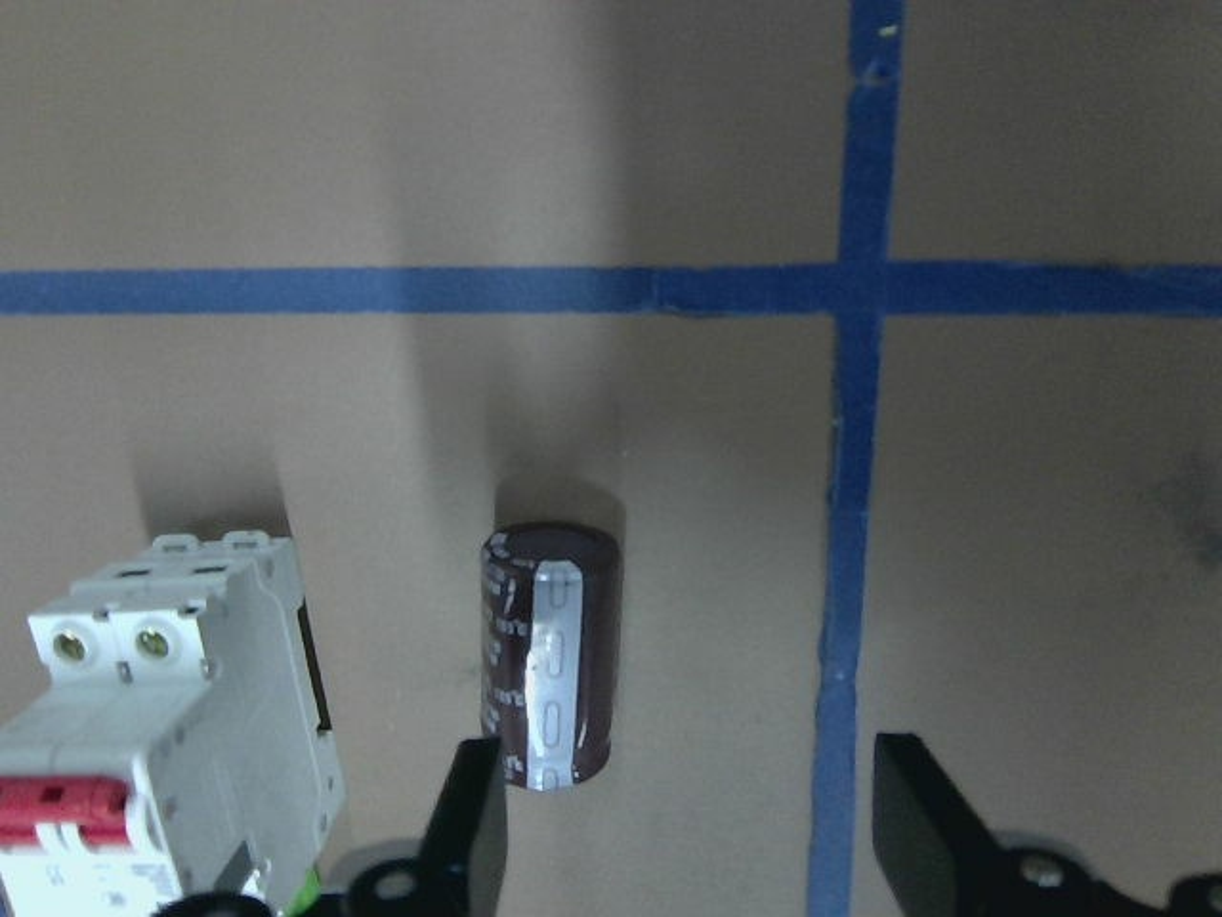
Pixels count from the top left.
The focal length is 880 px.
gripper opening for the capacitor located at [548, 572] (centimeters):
2.8
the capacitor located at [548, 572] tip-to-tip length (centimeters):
5.7
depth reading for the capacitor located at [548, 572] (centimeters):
17.6
